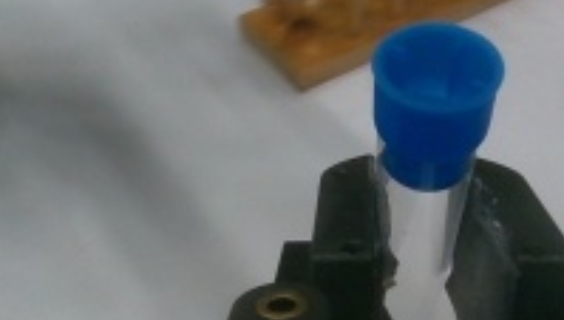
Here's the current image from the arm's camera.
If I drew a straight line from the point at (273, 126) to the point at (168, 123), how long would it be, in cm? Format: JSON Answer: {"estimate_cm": 5.6}
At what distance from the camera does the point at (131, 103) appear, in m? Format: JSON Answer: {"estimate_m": 0.350}
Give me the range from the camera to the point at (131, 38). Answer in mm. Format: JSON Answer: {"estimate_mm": 393}
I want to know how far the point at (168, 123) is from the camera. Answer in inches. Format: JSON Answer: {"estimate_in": 13.3}
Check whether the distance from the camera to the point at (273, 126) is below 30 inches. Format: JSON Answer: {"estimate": true}
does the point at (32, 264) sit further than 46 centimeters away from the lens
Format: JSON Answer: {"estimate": false}
